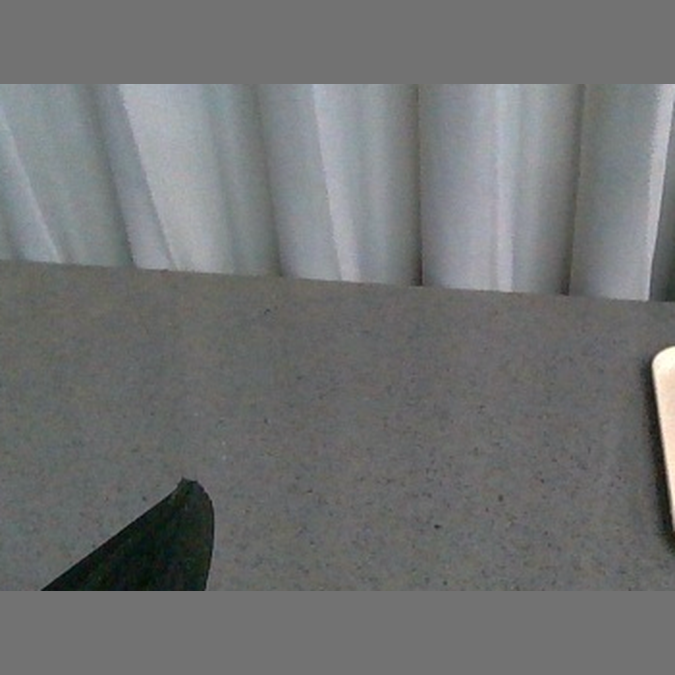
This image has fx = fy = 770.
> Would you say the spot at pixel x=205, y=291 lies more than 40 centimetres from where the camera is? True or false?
true
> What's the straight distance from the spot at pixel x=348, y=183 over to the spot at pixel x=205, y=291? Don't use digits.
seventeen centimetres
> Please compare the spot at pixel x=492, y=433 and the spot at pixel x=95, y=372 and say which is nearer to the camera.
the spot at pixel x=492, y=433
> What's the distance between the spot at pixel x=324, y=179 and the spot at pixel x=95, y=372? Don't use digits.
twenty-four centimetres
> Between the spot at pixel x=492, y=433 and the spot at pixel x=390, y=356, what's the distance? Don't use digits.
twelve centimetres
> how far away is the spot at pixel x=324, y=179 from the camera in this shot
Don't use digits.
sixty-five centimetres
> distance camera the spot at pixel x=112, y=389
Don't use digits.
fifty-eight centimetres
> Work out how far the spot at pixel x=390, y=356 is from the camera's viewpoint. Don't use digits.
sixty centimetres
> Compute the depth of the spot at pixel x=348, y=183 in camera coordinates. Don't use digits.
sixty-seven centimetres
